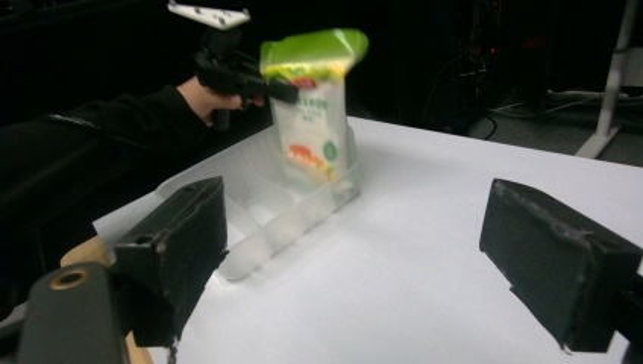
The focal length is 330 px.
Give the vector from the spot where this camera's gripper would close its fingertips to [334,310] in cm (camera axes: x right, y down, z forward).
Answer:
(0.4, 11.4, 19.7)

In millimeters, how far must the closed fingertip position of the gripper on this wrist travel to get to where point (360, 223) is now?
298

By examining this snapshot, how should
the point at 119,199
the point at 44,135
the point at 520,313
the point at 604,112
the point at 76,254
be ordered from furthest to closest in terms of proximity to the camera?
1. the point at 604,112
2. the point at 119,199
3. the point at 76,254
4. the point at 44,135
5. the point at 520,313

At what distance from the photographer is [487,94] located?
6.215 feet

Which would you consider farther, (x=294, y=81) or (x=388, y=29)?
(x=388, y=29)

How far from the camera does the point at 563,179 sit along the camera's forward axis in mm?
383

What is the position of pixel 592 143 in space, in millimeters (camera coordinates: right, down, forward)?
(1174, -165, 1415)

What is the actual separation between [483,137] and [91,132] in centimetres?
175.9

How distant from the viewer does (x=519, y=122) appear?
1768mm

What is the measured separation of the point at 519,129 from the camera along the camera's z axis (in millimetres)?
1712

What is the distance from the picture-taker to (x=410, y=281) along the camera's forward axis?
31.6 centimetres

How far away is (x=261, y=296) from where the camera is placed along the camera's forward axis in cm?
34.4

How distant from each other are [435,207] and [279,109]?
0.243 meters

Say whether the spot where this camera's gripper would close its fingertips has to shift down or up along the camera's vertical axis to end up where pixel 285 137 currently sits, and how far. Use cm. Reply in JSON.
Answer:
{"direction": "up", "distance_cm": 7.0}

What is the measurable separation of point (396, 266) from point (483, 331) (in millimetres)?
97

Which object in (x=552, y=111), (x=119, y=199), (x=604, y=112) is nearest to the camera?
(x=119, y=199)

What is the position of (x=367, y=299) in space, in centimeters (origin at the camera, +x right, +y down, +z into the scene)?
(4.4, 11.1, 31.0)

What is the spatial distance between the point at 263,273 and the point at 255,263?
0.015 m

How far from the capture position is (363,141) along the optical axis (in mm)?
589

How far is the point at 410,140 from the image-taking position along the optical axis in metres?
0.551

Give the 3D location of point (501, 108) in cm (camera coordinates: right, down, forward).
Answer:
(106.5, -43.2, 193.7)

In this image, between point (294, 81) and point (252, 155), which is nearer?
point (294, 81)

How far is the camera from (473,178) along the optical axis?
42.6cm

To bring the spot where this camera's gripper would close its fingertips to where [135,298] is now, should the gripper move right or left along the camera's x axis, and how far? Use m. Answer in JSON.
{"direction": "left", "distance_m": 0.044}

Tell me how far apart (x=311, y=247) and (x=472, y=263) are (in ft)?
0.565

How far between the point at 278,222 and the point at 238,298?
90 mm

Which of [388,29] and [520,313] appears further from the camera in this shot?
[388,29]
